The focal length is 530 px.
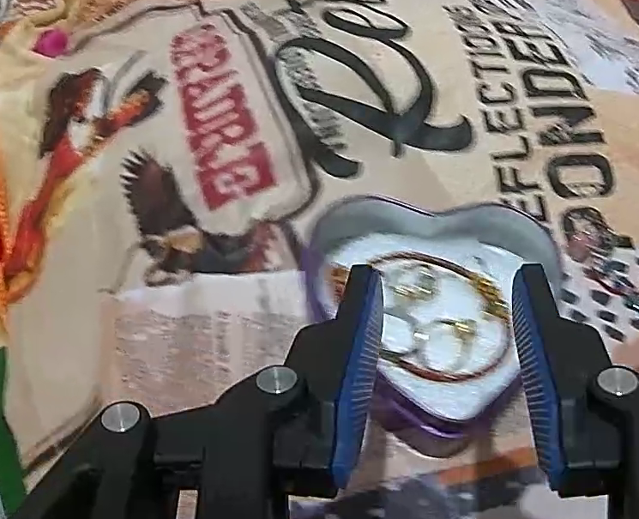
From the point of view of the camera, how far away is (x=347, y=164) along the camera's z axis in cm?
26.7

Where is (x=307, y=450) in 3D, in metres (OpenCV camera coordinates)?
(-0.003, 0.029, 0.076)

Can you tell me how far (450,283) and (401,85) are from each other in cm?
13.4

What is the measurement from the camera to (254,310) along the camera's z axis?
0.23 meters

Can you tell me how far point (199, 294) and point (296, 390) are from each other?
163mm

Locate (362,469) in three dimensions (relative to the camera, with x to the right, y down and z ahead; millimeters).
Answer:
(12, 79, 186)

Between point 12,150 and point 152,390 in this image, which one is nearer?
point 152,390

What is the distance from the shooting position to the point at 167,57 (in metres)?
0.33

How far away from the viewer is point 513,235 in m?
0.21

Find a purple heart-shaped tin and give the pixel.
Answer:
(440, 210)

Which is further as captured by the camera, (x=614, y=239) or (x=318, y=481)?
(x=614, y=239)

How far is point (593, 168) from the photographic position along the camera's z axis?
0.26 m

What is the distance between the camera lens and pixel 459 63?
29.0 cm

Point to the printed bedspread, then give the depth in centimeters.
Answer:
[534,129], 27.0 centimeters

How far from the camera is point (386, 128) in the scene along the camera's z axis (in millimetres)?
274

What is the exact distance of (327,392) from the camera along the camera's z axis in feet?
0.28

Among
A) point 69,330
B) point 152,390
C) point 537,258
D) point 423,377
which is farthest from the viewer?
point 69,330

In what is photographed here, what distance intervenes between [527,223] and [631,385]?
14.6 centimetres

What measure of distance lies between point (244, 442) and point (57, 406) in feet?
0.78
